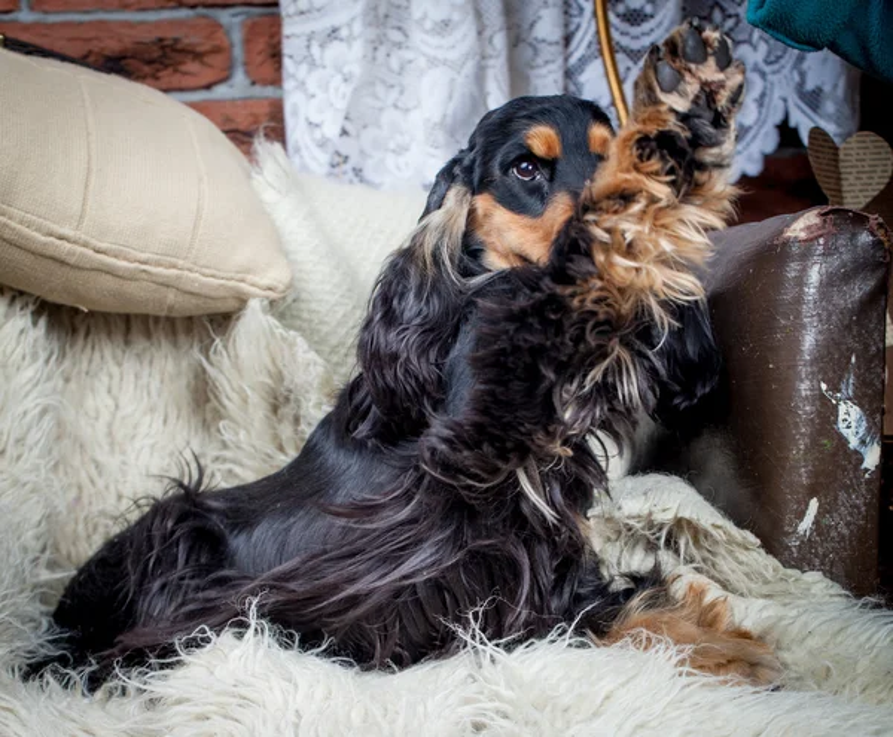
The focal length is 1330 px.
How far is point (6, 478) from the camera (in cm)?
109.4
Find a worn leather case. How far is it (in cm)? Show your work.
Location: (798, 389)
Edge pixels: (798, 216), (801, 568)
Span in pixels = √((801 − 798)² + (568 − 216)²) = 352 px
Actual span ≈ 26.7 cm
Distance = focal length × actual span / span in pixels = 1330 × 26.7 / 352 = 100.9 cm
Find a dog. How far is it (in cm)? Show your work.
Location: (474, 408)
Edge pixels: (104, 676), (741, 69)
Span in pixels = √((741 − 104)² + (676 − 69)²) = 880 px
Actual span ≈ 64.3 cm
Distance = focal length × actual span / span in pixels = 1330 × 64.3 / 880 = 97.2 cm
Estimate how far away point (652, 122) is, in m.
0.859
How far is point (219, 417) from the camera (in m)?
1.298
